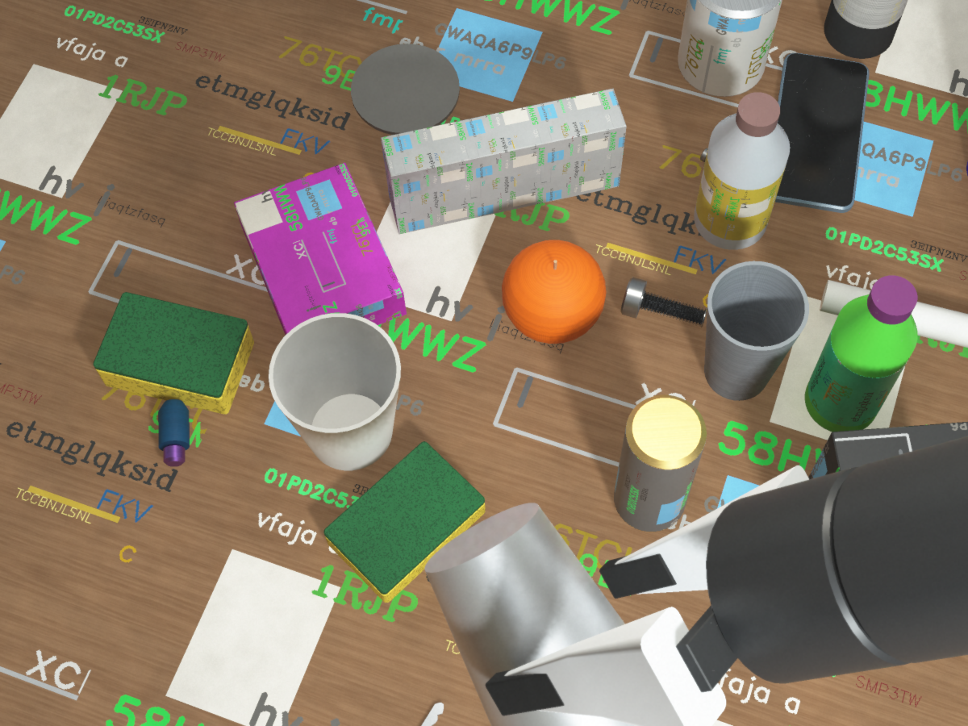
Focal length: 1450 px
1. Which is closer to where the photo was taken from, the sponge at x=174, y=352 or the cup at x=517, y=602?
The cup
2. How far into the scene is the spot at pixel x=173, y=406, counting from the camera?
Around 108.4 cm
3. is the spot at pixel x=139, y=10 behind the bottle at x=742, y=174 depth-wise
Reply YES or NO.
YES
